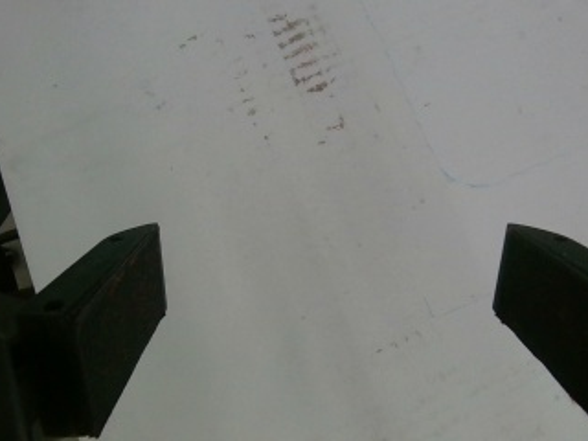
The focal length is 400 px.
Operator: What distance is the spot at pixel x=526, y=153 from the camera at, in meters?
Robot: Its depth is about 0.307 meters.
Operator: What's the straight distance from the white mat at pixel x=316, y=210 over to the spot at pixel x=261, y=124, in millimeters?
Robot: About 77 millimeters, straight-line.
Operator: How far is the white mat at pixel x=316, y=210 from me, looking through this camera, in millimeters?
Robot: Maybe 291 millimeters.
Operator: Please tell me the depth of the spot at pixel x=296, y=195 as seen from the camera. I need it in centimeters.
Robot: Somewhere near 29.2 centimeters.
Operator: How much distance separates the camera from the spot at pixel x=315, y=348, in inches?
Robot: Estimated at 10.8 inches.
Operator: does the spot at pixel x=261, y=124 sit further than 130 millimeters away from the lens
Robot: yes
